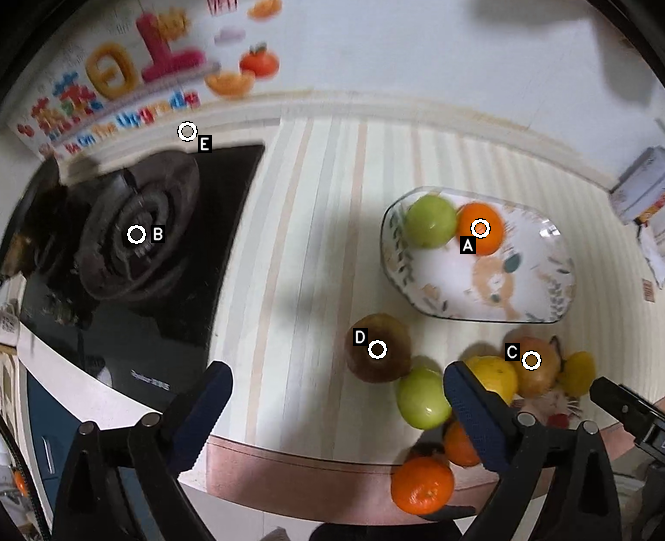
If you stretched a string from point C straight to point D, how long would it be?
158 mm
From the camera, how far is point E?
396 mm
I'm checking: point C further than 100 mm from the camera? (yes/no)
yes
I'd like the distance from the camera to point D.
206 mm
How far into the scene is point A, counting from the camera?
242 mm
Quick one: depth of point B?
306 mm
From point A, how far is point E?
503 mm
